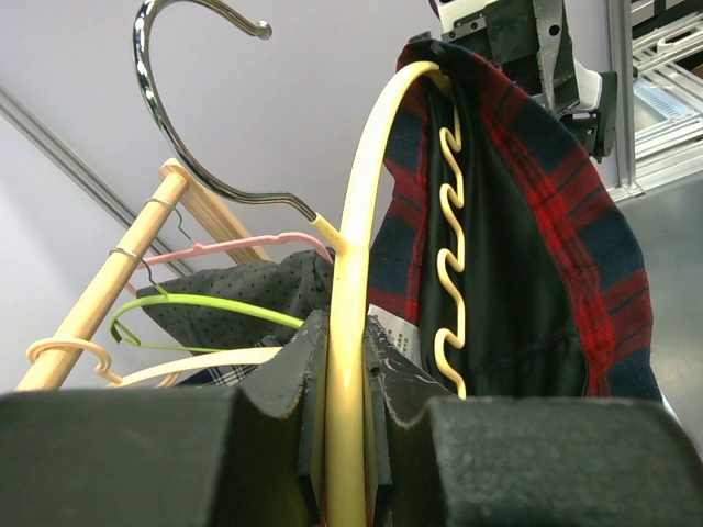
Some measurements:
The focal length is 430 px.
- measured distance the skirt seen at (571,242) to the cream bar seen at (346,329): 16 centimetres
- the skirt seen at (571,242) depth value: 22 centimetres
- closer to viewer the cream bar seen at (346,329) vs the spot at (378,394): the spot at (378,394)
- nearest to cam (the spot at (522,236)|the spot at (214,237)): the spot at (522,236)
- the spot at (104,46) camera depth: 71 centimetres
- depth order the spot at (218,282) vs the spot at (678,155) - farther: the spot at (678,155)
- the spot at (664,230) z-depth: 81 centimetres
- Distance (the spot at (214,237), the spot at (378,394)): 58 centimetres
